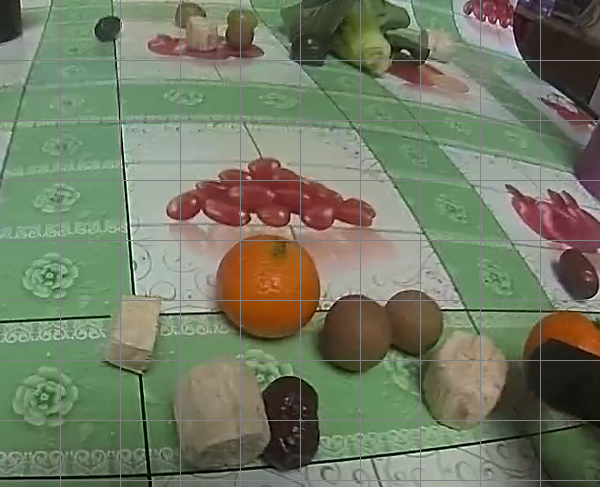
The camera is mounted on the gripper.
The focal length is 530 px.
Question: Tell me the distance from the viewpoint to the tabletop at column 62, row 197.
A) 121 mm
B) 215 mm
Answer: B)

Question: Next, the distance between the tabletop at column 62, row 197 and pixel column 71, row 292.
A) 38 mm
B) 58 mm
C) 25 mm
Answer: B)

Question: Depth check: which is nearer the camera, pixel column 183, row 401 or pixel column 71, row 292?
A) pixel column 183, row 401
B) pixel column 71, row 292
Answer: A)

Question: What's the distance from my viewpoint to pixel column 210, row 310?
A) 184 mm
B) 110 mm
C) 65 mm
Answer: A)

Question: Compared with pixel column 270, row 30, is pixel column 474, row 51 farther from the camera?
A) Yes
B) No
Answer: A)

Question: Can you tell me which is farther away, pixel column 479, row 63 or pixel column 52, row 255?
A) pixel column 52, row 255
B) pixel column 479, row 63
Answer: B)

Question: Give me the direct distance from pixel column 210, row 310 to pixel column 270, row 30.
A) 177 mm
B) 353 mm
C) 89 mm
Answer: B)

